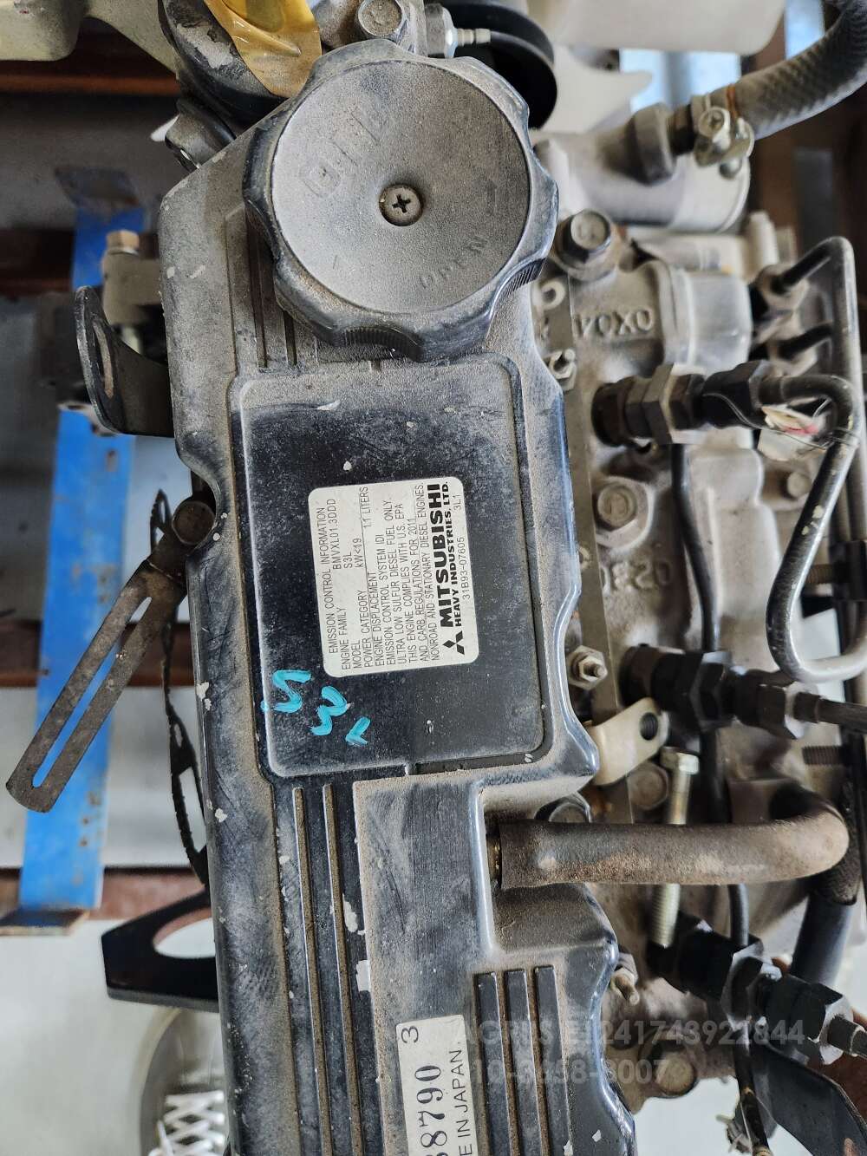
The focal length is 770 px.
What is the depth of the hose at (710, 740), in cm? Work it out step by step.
Edge pixels: (685, 448), (735, 945)
True size ≈ 16.3 cm
Size in pixels = √((735 − 685)² + (945 − 448)²) = 500 px
Distance = focal length × true size ÷ size in pixels = 770 × 16.3 ÷ 500 = 25.1 cm
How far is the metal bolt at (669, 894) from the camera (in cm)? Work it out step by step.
Edge pixels: (680, 751), (668, 947)
True size ≈ 6.1 cm
Size in pixels = √((680 − 668)² + (947 − 751)²) = 196 px
Distance = focal length × true size ÷ size in pixels = 770 × 6.1 ÷ 196 = 24.0 cm
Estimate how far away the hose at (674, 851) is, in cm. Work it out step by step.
Edge pixels: (500, 863), (849, 838)
True size ≈ 10.2 cm
Size in pixels = √((849 − 500)² + (863 − 838)²) = 350 px
Distance = focal length × true size ÷ size in pixels = 770 × 10.2 ÷ 350 = 22.4 cm
